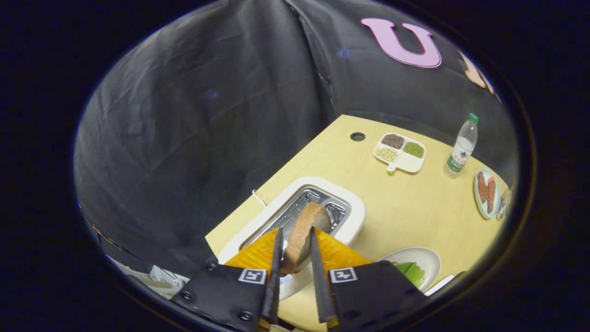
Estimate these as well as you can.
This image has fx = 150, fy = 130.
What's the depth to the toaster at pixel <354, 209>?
154mm
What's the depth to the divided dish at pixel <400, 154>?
372mm
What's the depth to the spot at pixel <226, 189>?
634mm
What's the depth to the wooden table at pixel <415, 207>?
275mm
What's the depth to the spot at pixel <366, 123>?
550mm
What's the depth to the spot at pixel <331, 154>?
475mm
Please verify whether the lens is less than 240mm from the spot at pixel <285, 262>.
yes
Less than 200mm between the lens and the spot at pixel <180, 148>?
no
